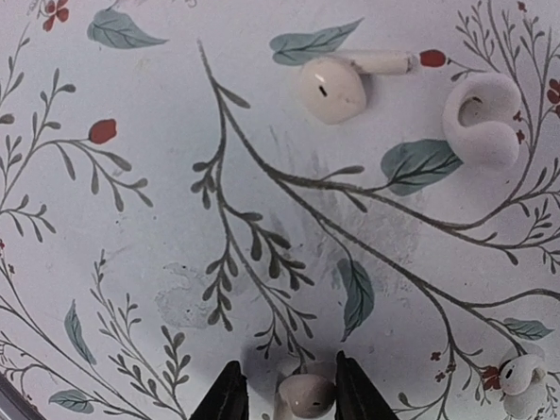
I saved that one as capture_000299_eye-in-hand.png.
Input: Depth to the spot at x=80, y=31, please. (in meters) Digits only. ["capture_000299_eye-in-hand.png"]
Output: 0.083
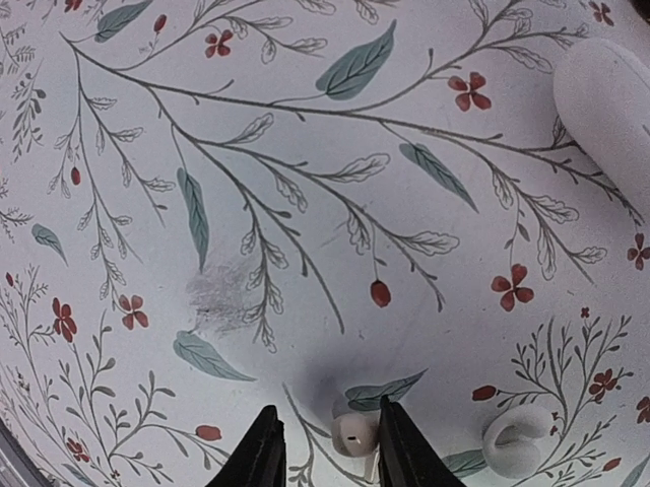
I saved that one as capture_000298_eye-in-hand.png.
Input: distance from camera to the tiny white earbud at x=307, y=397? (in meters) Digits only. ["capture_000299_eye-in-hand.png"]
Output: 0.090
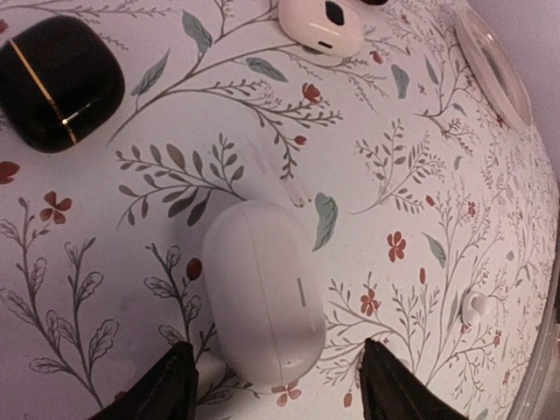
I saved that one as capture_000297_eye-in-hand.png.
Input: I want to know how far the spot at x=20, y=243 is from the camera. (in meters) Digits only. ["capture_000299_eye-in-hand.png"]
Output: 0.098
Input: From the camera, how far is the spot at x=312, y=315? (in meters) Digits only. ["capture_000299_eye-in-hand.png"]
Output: 0.093
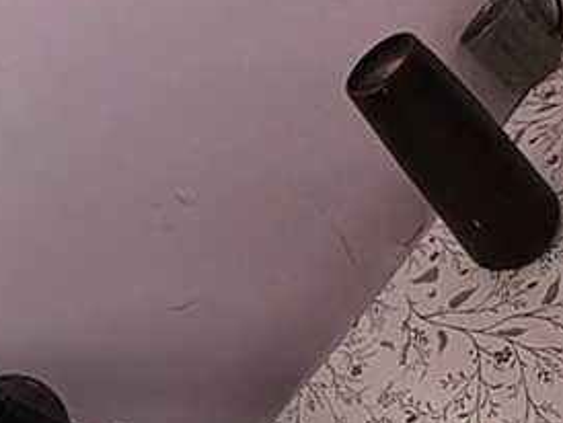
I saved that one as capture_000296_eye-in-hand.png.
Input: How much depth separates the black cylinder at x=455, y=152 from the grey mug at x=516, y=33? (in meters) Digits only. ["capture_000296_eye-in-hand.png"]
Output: 0.200
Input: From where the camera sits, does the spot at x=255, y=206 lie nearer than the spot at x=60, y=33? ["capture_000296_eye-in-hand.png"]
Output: No.
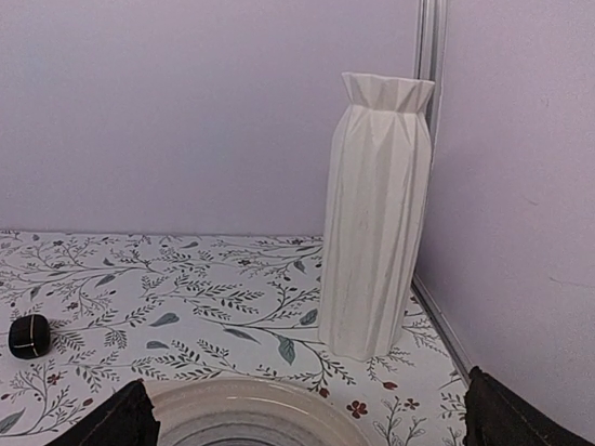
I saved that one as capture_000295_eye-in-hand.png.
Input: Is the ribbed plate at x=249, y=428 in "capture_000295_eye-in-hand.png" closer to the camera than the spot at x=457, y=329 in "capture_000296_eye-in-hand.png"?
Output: Yes.
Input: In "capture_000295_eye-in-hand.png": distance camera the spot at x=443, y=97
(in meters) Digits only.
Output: 0.446
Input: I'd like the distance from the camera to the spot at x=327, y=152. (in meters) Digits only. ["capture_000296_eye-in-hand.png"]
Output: 0.750
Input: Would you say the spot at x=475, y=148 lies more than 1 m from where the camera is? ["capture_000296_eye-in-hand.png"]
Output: No.
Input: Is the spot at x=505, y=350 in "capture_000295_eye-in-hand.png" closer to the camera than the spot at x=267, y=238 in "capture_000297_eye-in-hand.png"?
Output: No.
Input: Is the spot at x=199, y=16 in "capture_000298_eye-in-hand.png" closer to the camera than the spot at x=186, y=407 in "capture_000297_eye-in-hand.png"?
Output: No.
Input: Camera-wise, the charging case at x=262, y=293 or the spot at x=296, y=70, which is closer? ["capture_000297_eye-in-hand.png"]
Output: charging case at x=262, y=293
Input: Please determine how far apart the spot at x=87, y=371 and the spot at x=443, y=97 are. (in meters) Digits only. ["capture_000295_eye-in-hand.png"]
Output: 0.513
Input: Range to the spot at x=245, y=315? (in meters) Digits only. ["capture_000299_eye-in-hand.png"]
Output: 0.094
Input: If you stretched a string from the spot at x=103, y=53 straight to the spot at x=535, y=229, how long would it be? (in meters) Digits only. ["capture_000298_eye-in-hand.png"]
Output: 0.181
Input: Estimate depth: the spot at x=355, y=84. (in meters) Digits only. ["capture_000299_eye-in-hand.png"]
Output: 0.070
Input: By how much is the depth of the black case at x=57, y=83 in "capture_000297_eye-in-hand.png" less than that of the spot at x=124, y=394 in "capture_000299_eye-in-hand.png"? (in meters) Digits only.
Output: 0.034
